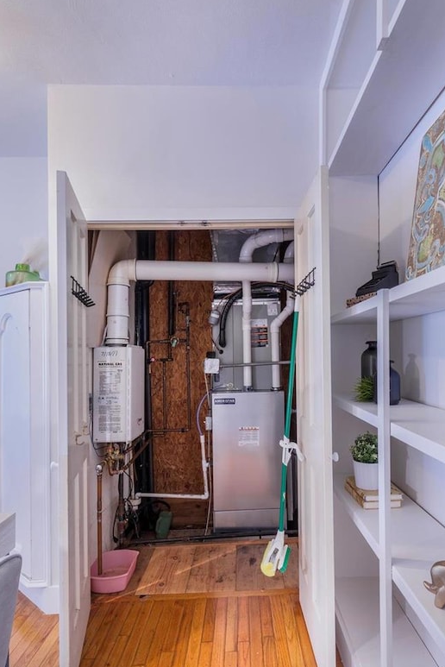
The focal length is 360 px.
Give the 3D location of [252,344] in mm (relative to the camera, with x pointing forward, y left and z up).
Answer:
(3195, -251, -91)

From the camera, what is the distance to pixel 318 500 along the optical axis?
5.20 ft

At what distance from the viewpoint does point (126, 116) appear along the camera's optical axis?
6.16 ft

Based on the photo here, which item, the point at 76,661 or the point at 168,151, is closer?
the point at 76,661

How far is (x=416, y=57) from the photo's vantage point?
3.95 feet

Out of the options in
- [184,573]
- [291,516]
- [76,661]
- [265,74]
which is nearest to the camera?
[76,661]

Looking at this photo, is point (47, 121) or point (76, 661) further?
point (47, 121)

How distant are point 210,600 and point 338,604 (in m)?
0.72

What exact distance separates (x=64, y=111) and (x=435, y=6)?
1682mm

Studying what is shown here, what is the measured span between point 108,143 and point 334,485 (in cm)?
207

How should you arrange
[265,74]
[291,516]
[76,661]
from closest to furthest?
[76,661] < [265,74] < [291,516]

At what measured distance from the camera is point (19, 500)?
2.01 metres

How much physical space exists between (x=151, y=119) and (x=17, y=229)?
1234mm

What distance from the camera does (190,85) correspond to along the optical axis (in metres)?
1.88

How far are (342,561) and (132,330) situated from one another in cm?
221

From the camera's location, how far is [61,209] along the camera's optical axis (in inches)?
55.7

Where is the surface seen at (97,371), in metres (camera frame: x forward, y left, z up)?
(2.35, 0.82, -0.24)

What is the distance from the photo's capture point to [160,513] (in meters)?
3.07

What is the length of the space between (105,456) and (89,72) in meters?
2.21

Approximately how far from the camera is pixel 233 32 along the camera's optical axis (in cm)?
154

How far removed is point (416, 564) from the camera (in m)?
1.14

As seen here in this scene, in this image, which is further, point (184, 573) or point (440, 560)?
point (184, 573)

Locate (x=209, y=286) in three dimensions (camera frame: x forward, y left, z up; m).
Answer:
(3.35, 0.12, 0.44)
